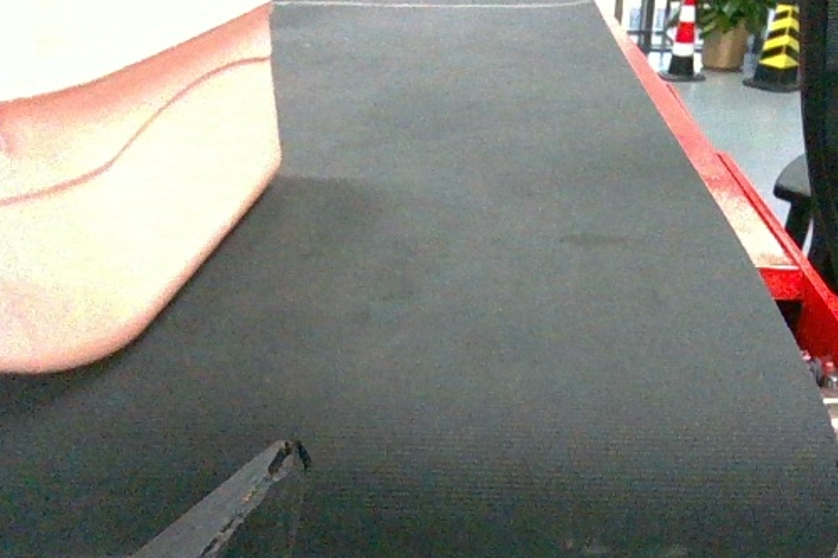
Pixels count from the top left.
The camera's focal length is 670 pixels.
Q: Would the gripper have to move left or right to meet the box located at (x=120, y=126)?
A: Left
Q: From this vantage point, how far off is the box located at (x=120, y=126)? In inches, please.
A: 11.2 inches
